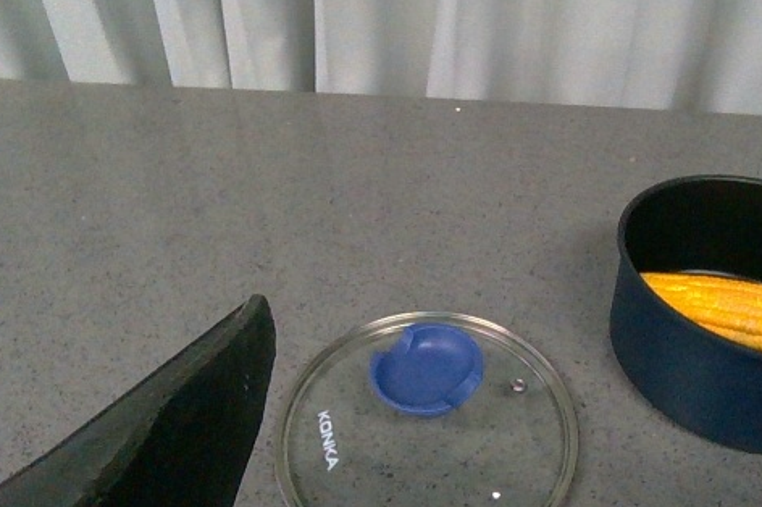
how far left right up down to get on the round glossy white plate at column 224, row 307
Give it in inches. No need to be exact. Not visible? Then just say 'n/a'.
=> n/a
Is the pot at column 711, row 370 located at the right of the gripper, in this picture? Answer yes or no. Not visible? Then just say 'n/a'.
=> yes
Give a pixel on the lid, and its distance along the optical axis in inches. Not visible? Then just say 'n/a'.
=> column 428, row 436, 14 in
